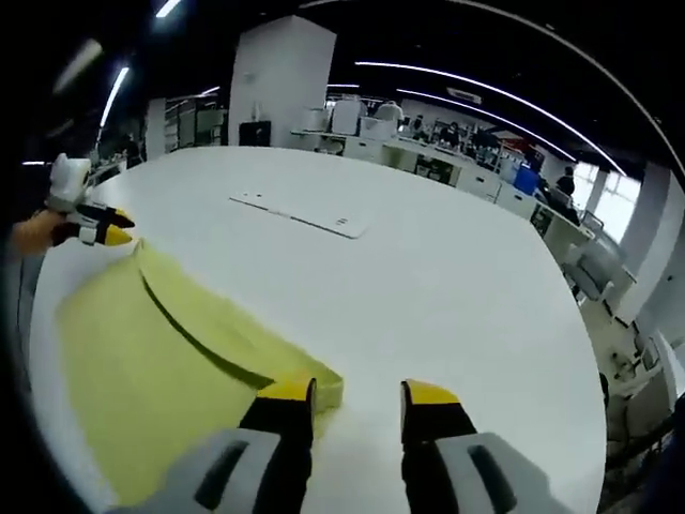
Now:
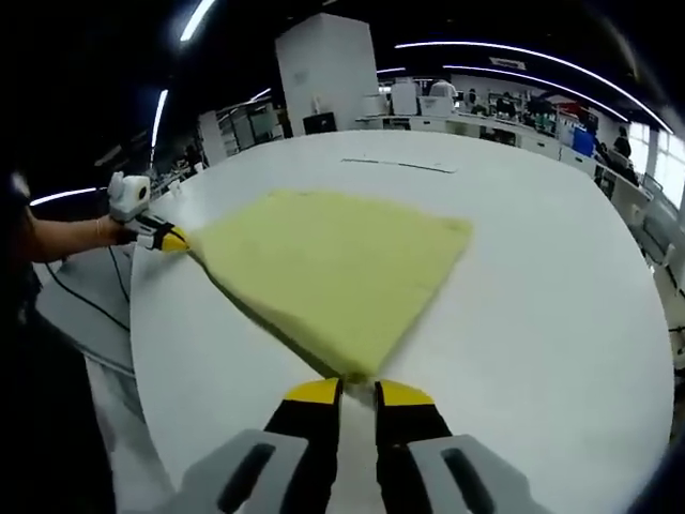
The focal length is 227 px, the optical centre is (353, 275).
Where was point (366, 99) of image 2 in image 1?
[307, 112]
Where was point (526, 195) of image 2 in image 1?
[453, 284]
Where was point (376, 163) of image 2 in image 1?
[264, 210]
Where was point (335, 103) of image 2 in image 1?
[275, 112]
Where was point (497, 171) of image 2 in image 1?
[420, 234]
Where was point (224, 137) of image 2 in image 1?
[167, 129]
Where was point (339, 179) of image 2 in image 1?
[208, 238]
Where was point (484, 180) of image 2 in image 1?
[397, 255]
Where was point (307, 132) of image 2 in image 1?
[240, 140]
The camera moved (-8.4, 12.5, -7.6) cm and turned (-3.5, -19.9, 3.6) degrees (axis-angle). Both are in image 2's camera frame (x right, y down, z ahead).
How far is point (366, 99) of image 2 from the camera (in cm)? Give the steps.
Same point in image 1: (307, 112)
Lens distortion: too large to triangulate
Depth ≈ 206.8 cm
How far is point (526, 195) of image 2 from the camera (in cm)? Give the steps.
Same point in image 1: (453, 284)
Lens distortion: too large to triangulate
Depth ≈ 29.1 cm
